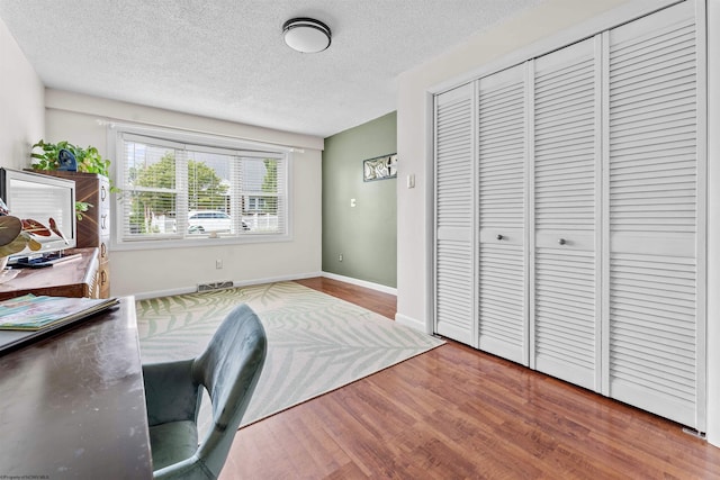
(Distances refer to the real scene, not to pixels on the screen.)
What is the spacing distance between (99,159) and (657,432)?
4.63 metres

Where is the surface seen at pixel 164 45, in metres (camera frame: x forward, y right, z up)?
(2.53, -1.51, 1.51)

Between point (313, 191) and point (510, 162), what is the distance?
150 inches

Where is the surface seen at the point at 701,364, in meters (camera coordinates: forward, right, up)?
(1.57, 1.64, -0.60)

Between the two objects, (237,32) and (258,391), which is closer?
(258,391)

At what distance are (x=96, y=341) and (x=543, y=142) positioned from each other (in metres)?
2.47

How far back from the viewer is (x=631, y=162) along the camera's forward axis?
179 centimetres

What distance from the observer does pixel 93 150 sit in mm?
3025

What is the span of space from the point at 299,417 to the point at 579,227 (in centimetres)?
197

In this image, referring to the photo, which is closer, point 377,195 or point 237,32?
point 237,32

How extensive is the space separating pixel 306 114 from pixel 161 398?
3859 mm

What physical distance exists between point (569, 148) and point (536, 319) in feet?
3.69

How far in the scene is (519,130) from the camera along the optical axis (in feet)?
7.43

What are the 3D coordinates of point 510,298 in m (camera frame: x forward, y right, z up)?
(2.35, 1.08, -0.42)

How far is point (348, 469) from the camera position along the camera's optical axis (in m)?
1.38

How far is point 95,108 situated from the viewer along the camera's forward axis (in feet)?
11.8

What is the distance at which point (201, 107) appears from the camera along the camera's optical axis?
3934 mm

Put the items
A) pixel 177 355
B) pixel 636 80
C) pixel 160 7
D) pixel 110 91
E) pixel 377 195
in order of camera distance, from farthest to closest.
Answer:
1. pixel 377 195
2. pixel 110 91
3. pixel 177 355
4. pixel 160 7
5. pixel 636 80

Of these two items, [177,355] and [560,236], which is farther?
[177,355]

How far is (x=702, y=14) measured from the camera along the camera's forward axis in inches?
60.6

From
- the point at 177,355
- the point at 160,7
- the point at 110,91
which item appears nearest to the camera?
the point at 160,7

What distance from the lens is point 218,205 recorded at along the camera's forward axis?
15.5ft

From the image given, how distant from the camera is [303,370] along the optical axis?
7.40ft
